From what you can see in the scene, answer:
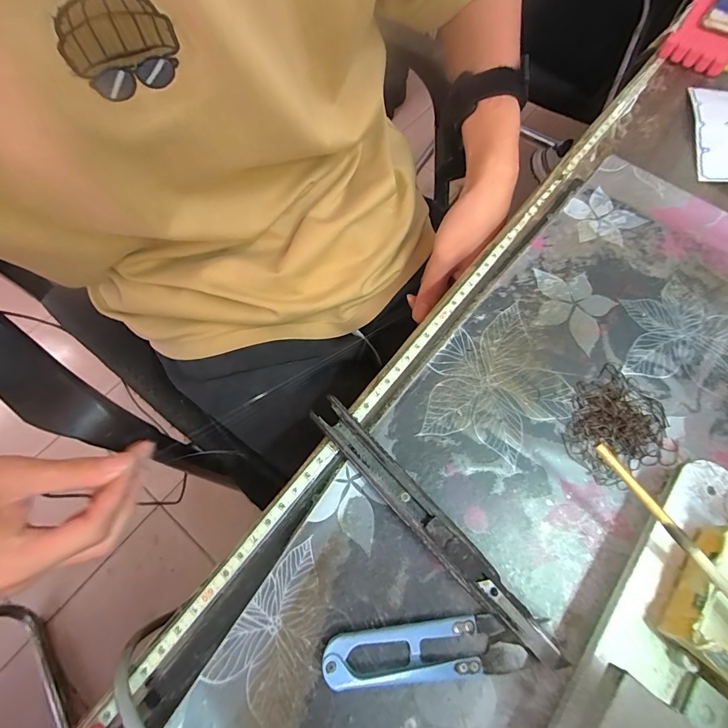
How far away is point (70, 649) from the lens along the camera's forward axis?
71.5cm

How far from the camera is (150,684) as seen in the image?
0.17m

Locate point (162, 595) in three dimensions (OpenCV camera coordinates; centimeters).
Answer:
(-40.2, 46.0, 76.4)

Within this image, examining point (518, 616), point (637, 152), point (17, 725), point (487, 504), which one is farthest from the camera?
point (17, 725)

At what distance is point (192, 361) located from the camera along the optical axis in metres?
0.37

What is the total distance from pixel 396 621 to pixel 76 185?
284 millimetres

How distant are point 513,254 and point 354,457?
178 mm

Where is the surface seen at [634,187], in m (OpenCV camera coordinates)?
(0.207, -0.135, 0.285)

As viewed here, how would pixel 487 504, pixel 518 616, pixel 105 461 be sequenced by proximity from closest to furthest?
pixel 518 616 → pixel 487 504 → pixel 105 461

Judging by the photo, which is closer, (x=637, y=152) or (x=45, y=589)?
(x=637, y=152)

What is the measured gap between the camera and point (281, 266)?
1.046 ft

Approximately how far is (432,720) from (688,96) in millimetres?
502

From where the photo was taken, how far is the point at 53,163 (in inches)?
7.64

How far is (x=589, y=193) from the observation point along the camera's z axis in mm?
285

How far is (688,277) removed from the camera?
25.6 centimetres

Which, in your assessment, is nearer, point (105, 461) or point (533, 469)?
point (533, 469)

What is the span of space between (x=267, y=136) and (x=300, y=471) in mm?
207

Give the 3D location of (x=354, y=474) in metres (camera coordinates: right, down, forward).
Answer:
(-0.005, 0.060, 0.206)

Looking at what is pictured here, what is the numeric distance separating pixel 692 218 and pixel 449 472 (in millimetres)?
265

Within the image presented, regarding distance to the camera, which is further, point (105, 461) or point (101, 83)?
point (105, 461)

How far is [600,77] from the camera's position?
0.63 m

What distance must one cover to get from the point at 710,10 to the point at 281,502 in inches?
22.71

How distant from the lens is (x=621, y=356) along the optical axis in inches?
9.20
